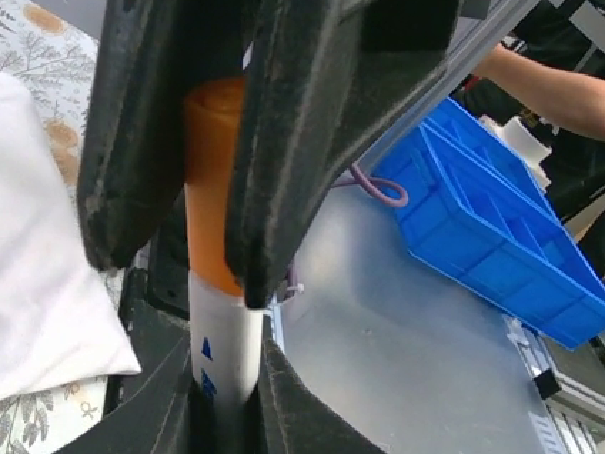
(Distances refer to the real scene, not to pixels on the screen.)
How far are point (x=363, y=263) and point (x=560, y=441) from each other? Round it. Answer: around 29 cm
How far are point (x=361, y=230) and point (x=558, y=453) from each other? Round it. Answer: around 31 cm
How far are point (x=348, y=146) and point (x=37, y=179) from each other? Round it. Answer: around 33 cm
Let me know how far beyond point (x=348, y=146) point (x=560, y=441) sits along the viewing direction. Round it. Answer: around 57 cm
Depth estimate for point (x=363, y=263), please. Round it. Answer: around 66 cm
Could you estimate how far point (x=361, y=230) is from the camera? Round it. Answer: around 72 cm
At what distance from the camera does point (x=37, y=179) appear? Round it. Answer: around 37 cm
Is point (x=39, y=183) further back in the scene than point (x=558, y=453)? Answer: nope
